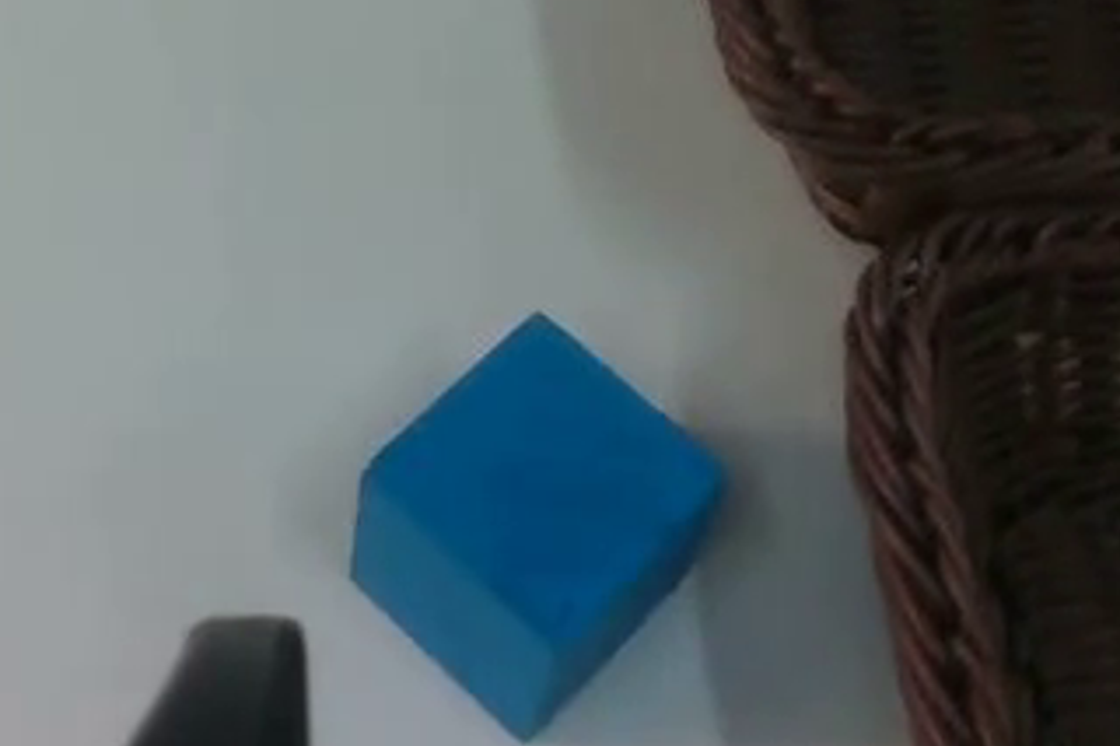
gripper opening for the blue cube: 7 cm
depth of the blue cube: 39 cm
